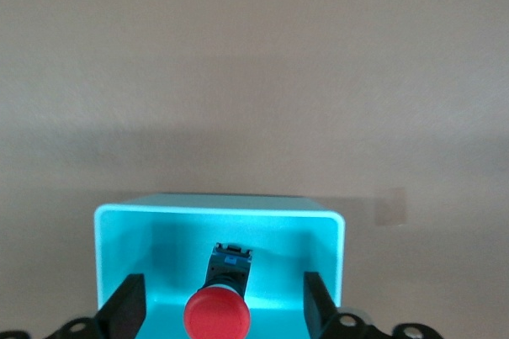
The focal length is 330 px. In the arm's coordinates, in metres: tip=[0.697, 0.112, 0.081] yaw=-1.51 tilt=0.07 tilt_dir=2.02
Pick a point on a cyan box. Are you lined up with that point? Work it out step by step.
Cyan box: pixel (218, 211)
Where the gripper would land: (241, 226)
Gap right in the picture ≈ -0.008 m
Gap up in the picture ≈ 0.027 m
Picture right, in the arm's axes = (cos(yaw), sin(yaw)) = (cos(-1.51), sin(-1.51)) = (0.061, -0.998)
Picture up, in the arm's axes = (-sin(yaw), cos(yaw)) = (0.998, 0.061)
Move = gap right × picture right + gap up × picture up = -0.008 × (0.061, -0.998) + 0.027 × (0.998, 0.061) = (0.026, 0.010) m
Target = tip + move = (0.697, 0.112) + (0.026, 0.010) = (0.723, 0.122) m
Distance to move = √(0.026² + 0.010²) = 0.028 m
Lined up (within 0.02 m)? 0.028 ≥ 0.02, so no
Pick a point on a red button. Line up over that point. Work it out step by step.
Red button: pixel (218, 316)
Where the gripper would land: (241, 226)
Gap right in the picture ≈ -0.007 m
Gap up in the picture ≈ -0.029 m
Picture right, in the arm's axes = (cos(yaw), sin(yaw)) = (cos(-1.51), sin(-1.51)) = (0.061, -0.998)
Picture up, in the arm's axes = (-sin(yaw), cos(yaw)) = (0.998, 0.061)
Move = gap right × picture right + gap up × picture up = -0.007 × (0.061, -0.998) + (-0.029) × (0.998, 0.061) = (-0.029, 0.005) m
Target = tip + move = (0.697, 0.112) + (-0.029, 0.005) = (0.668, 0.117) m
Distance to move = √((-0.029)² + 0.005²) = 0.029 m
Already lined up (within 0.02 m)? 0.029 ≥ 0.02, so no
